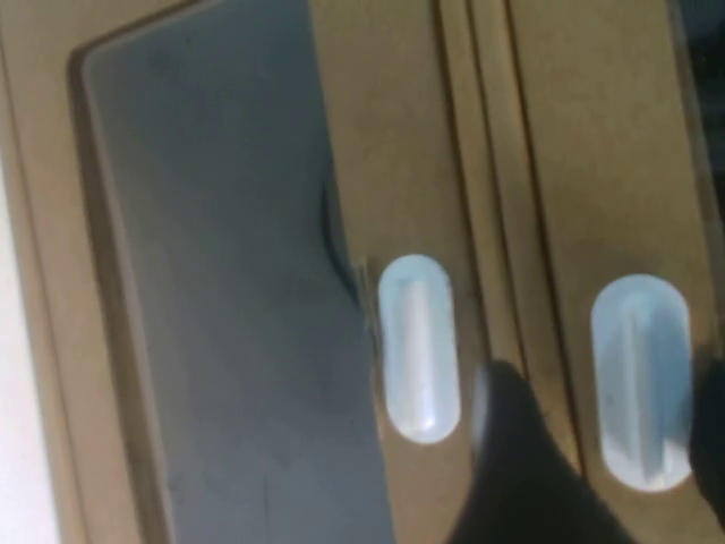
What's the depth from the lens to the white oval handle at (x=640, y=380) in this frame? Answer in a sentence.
Looking through the camera, the white oval handle at (x=640, y=380) is about 4.3 in away.
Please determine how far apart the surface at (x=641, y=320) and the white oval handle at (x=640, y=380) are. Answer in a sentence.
Going straight from the surface at (x=641, y=320) to the white oval handle at (x=640, y=380) covers 0.4 in.
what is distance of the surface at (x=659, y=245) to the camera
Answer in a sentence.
In this image, the depth of the surface at (x=659, y=245) is roughly 4.3 in.
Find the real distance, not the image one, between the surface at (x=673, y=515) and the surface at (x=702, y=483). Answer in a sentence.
The Euclidean distance from the surface at (x=673, y=515) to the surface at (x=702, y=483) measures 0.3 in.
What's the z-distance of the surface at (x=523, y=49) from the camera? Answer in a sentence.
Along the camera's viewing axis, the surface at (x=523, y=49) is 4.6 in out.
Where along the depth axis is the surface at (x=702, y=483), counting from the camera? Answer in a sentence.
Seen from the camera, the surface at (x=702, y=483) lies at a depth of 4.3 in.
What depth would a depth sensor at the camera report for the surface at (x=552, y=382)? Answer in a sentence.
The distance between the lens and the surface at (x=552, y=382) is 4.7 in.
